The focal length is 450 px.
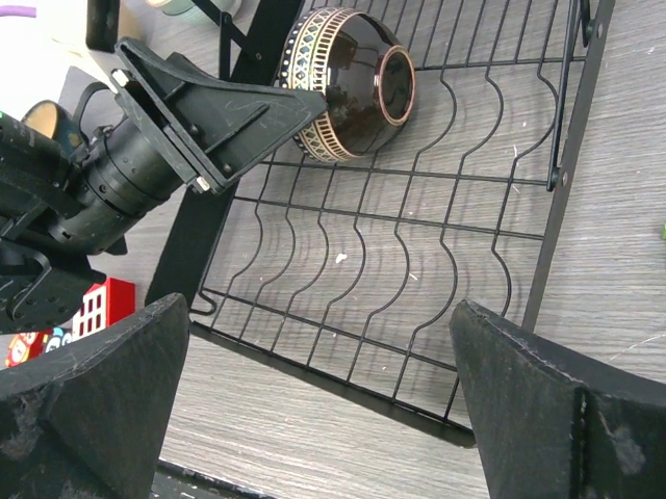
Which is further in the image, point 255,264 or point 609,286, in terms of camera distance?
point 255,264

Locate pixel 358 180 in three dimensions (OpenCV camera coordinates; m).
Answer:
(0.022, -0.058, 0.383)

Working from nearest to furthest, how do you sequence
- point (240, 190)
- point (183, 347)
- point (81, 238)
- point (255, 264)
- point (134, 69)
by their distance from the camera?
point (183, 347)
point (134, 69)
point (81, 238)
point (255, 264)
point (240, 190)

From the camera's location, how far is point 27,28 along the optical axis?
78.0 centimetres

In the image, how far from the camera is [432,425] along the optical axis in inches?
11.34

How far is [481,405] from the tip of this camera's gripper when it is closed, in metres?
0.06

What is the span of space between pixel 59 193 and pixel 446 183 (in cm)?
26.3

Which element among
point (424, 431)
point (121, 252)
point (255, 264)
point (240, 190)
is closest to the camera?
point (424, 431)

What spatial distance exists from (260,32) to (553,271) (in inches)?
13.12

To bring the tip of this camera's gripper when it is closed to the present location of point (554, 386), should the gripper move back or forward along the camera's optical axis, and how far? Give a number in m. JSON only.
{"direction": "back", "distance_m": 0.065}

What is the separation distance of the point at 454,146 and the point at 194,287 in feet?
0.81

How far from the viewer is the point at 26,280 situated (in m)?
0.30

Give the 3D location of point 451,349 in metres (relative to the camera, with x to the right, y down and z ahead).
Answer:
(0.080, 0.068, 0.305)

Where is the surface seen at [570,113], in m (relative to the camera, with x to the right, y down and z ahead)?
(0.158, -0.090, 0.300)

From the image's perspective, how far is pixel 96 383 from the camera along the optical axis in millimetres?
89

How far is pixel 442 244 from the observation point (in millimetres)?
324

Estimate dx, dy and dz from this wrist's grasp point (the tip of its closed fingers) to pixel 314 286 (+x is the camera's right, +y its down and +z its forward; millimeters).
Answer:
(-10, 11, 224)

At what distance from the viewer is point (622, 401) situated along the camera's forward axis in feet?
0.21

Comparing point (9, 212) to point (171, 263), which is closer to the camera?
point (9, 212)

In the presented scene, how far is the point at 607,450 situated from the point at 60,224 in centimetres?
31.9

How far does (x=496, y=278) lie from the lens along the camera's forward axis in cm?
29.8

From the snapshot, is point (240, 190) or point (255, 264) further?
point (240, 190)

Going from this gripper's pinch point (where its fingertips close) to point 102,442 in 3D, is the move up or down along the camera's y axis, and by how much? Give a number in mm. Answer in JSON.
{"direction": "down", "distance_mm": 20}

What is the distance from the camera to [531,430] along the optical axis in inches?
3.65

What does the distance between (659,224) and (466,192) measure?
0.12m

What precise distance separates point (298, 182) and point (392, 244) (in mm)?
120

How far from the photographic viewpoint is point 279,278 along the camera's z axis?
39.4 cm
